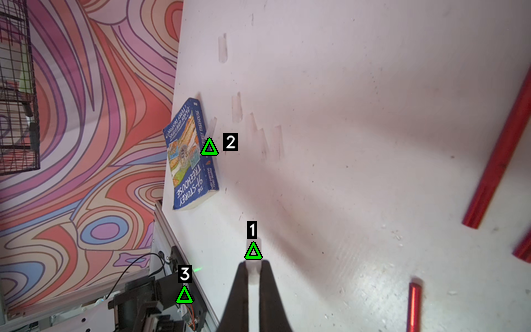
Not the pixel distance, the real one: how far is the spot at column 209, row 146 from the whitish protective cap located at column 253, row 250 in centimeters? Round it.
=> I get 31 cm.
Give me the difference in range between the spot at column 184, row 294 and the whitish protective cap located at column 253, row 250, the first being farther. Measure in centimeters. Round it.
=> Approximately 35 cm.
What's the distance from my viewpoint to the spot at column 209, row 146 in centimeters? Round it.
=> The camera is 38 cm from the spot at column 209, row 146.
